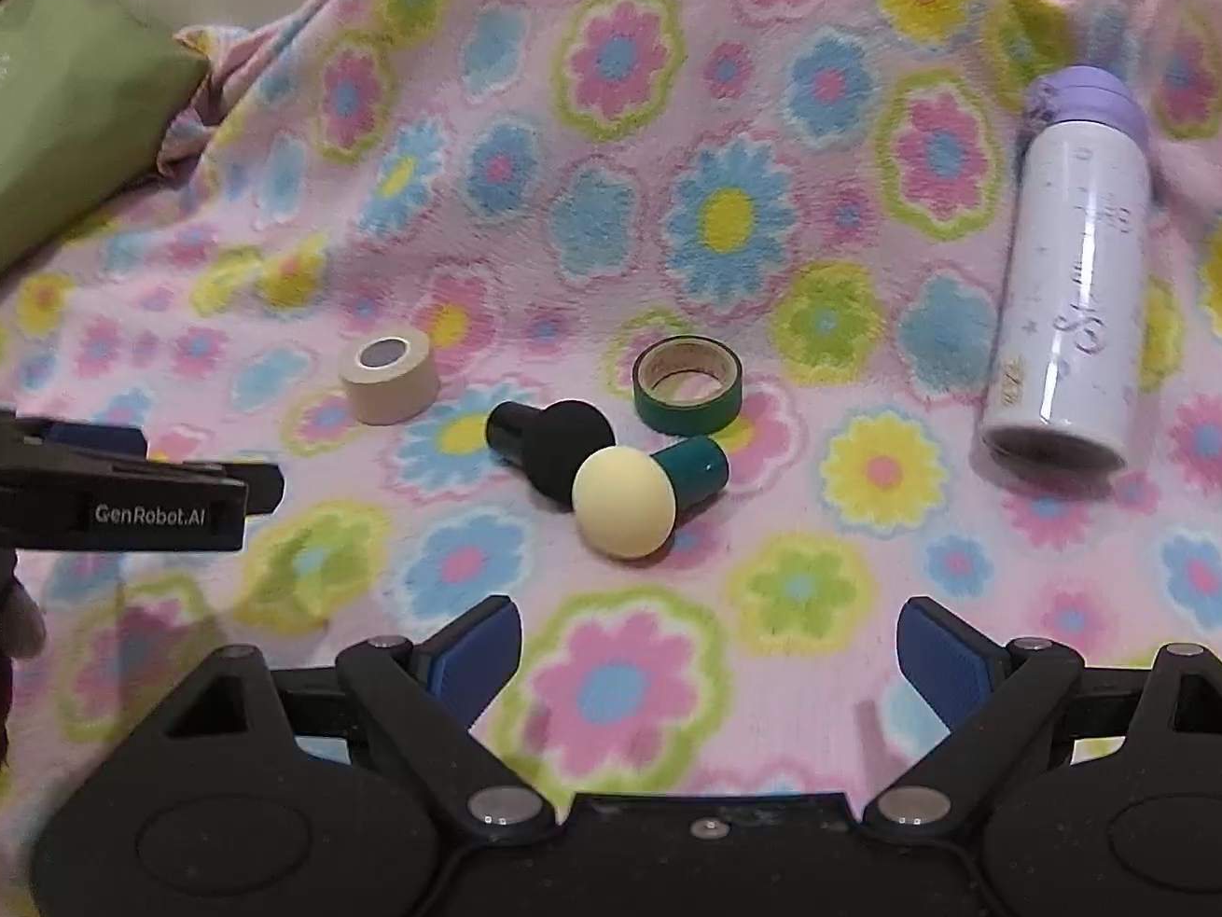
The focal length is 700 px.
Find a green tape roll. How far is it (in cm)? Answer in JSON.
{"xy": [687, 386], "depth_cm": 31.8}
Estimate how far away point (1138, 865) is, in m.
0.043
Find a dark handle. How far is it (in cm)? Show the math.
Position in the image: (561, 453)
Edge pixels: (521, 474), (574, 400)
Size in pixels = √((574 − 521)² + (474 − 400)²) = 91 px
Actual size ≈ 3.4 cm
Depth = focal length × actual size ÷ size in pixels = 700 × 3.4 ÷ 91 = 26.2 cm
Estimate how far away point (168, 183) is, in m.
0.404
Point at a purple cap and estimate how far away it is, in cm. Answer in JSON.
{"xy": [1088, 100], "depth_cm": 26.0}
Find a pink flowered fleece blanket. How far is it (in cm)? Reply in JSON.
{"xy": [696, 102], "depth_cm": 30.1}
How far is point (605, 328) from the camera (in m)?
0.333
